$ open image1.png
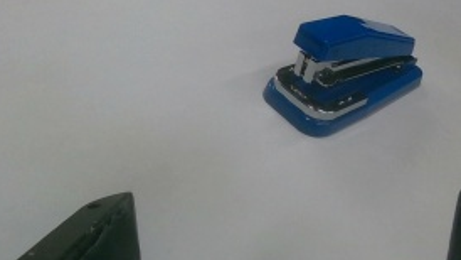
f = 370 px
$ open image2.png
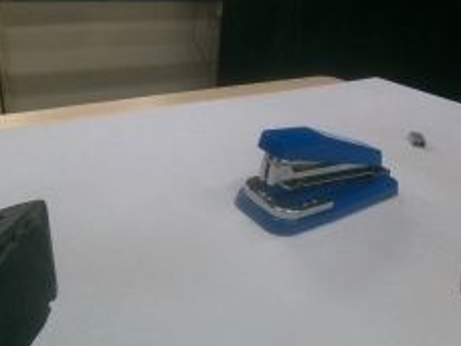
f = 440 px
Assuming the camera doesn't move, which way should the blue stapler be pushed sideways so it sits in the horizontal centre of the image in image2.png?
Left
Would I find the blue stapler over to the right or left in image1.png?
Right
